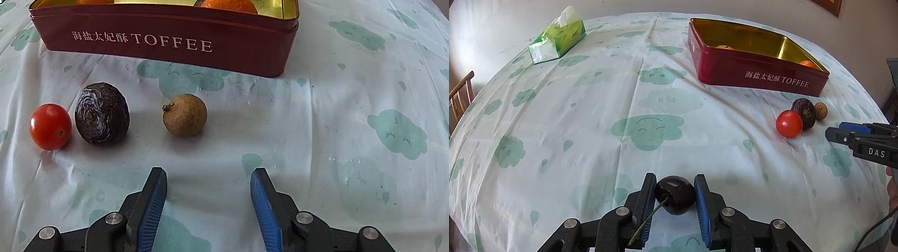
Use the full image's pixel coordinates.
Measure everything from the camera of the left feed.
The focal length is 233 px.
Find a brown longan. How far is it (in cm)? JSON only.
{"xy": [185, 115], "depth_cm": 12.7}
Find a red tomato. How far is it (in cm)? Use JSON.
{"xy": [50, 126], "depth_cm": 12.0}
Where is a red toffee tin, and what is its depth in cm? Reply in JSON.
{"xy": [168, 40], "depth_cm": 15.8}
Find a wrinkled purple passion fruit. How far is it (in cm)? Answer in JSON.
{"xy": [102, 118], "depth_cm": 12.4}
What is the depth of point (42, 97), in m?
0.16
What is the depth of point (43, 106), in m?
0.12
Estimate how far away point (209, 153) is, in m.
0.14
